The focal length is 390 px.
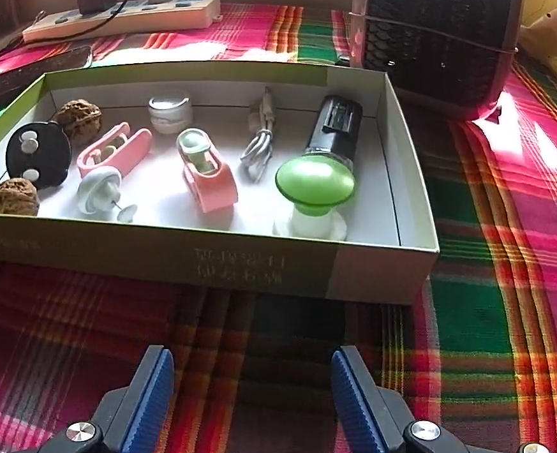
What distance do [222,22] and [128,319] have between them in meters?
0.379

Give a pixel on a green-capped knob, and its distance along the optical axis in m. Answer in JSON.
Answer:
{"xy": [316, 186], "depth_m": 0.153}

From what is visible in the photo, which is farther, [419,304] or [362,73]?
[362,73]

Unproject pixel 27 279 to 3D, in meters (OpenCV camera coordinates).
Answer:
(-0.116, 0.023, 0.155)

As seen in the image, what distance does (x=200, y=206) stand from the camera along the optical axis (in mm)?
186

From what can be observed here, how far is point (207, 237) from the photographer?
0.429 feet

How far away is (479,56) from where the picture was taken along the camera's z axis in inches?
8.50

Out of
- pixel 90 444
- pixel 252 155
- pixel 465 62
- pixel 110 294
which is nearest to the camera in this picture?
pixel 90 444

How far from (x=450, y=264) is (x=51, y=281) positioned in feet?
0.601

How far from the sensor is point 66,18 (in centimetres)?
39.0

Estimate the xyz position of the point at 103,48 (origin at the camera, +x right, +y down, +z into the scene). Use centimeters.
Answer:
(-18.5, -19.7, 36.5)

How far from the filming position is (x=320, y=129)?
20.2 centimetres

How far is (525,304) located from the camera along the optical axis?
0.156 m

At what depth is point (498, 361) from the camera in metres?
0.137

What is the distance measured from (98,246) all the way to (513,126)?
12.07 inches

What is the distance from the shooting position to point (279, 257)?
0.136 meters

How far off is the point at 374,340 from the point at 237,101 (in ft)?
0.565

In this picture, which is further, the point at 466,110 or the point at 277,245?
the point at 466,110
